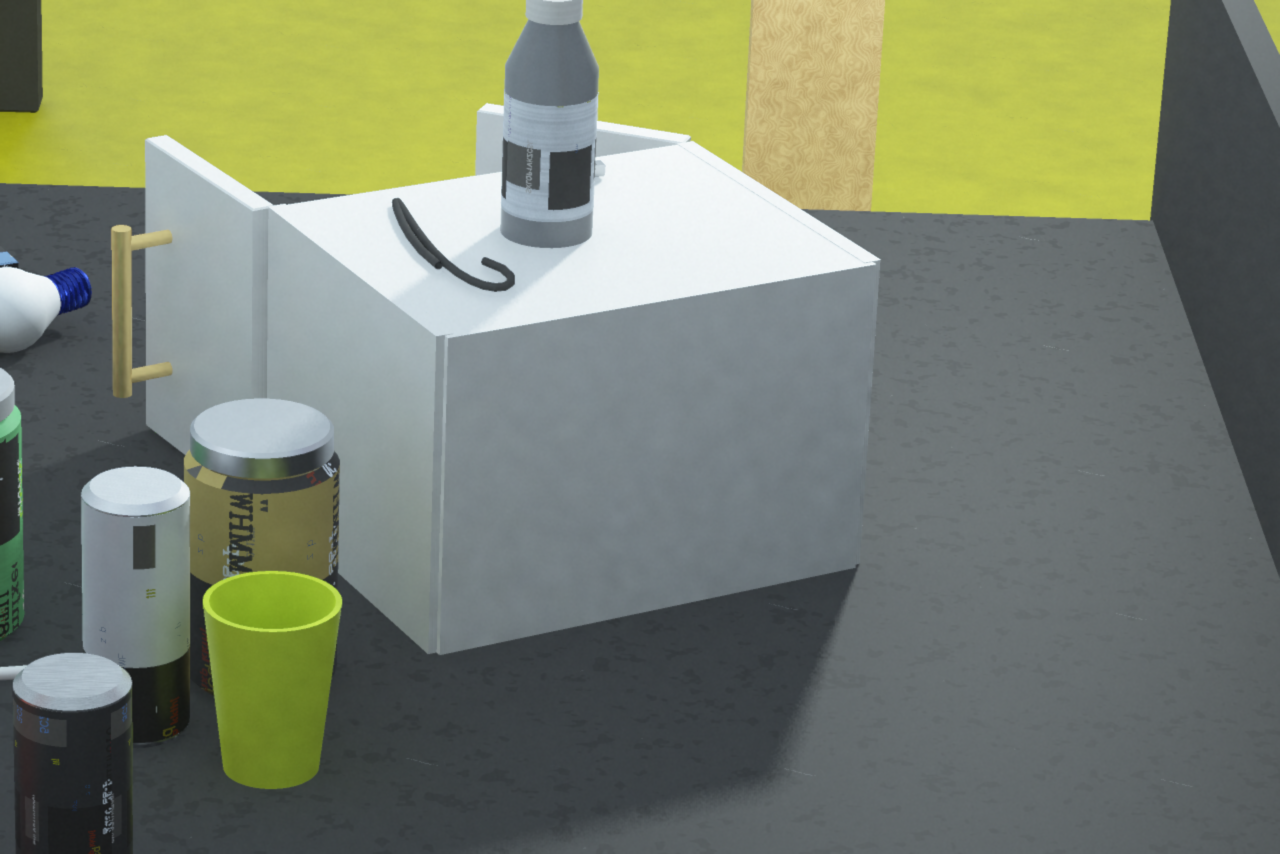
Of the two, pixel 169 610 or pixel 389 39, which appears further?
pixel 389 39

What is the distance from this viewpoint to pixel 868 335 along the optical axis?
7.722 feet

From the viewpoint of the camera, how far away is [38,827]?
6.441ft

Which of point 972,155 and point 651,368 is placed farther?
point 972,155

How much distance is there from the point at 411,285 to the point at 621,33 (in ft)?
10.068

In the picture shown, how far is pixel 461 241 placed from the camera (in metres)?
2.343

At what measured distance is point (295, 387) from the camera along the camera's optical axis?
2386mm

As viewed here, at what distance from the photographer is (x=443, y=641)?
2288mm

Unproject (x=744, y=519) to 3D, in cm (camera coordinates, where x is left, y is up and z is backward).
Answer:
(-5.6, -5.0, -235.8)

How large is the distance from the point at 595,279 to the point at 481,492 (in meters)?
0.131

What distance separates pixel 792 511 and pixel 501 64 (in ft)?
9.432

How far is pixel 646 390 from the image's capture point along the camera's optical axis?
2293 mm

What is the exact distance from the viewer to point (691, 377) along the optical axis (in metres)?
2.305

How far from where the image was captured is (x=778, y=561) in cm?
238.1

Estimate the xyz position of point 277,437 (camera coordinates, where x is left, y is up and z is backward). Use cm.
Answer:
(18.2, -0.5, -219.1)

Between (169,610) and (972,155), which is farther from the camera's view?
(972,155)

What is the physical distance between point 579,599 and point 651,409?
0.362 ft

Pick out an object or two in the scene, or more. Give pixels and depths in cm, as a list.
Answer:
- can [140, 591]: 214.3 cm
- cup [271, 673]: 211.5 cm
